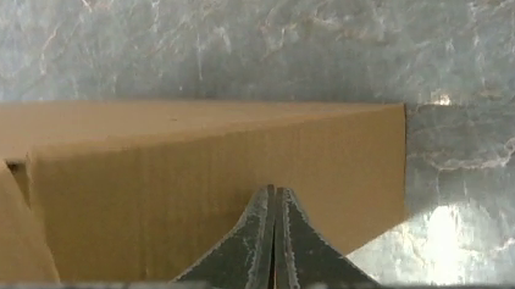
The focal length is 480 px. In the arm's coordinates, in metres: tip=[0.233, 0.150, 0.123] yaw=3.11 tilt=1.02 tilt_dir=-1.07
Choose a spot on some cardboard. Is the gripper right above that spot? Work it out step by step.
Cardboard: at (117, 190)
Going straight down, the gripper lands at: (276, 197)
Offset right in the image ≈ -0.004 m
Offset up in the image ≈ 0.009 m
Image right, in the arm's axes = (cos(yaw), sin(yaw)) = (cos(3.11), sin(3.11)) = (-1.000, 0.032)
Image up, in the arm's axes = (-sin(yaw), cos(yaw)) = (-0.032, -1.000)
Move = offset right × image right + offset up × image up = -0.004 × (-1.000, 0.032) + 0.009 × (-0.032, -1.000) = (0.004, -0.009) m
Target = tip + move = (0.233, 0.150) + (0.004, -0.009) = (0.237, 0.141) m
Distance to move = √(0.004² + (-0.009)²) = 0.010 m
Lined up (within 0.02 m)? 0.010 < 0.02, so yes
